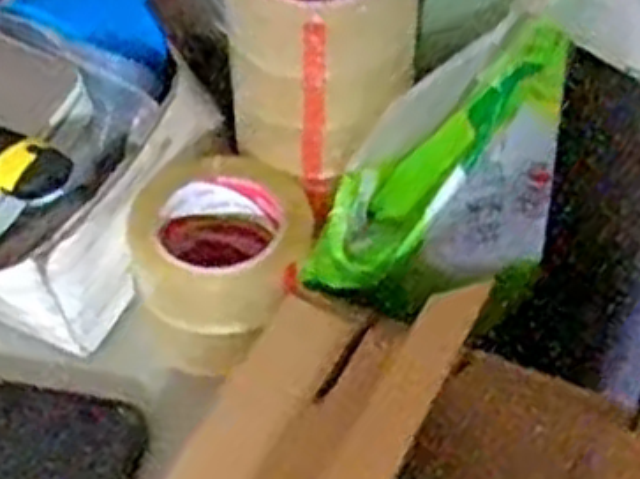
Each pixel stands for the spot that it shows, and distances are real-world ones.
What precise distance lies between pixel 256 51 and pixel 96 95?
12.9 centimetres

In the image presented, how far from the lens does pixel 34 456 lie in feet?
2.29

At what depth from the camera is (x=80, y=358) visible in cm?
76.5

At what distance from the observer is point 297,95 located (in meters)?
0.70

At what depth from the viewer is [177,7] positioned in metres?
1.03

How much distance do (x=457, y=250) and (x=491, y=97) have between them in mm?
172

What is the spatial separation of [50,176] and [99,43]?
0.12 metres

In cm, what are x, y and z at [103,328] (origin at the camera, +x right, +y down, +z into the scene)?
(-13.9, 5.7, 74.0)

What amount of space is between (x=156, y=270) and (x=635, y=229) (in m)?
0.31

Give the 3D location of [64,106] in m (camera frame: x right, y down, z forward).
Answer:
(-0.165, -0.085, 0.752)

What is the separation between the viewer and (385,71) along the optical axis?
0.73m

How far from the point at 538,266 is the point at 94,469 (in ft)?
1.16

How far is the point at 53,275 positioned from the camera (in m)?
0.69

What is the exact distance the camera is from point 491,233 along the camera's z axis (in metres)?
0.82

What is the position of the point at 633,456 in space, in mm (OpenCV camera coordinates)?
(163, 114, 613)

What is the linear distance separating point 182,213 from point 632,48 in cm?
29.9

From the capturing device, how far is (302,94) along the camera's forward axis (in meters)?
0.70

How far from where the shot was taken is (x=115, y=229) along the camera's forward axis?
734 millimetres
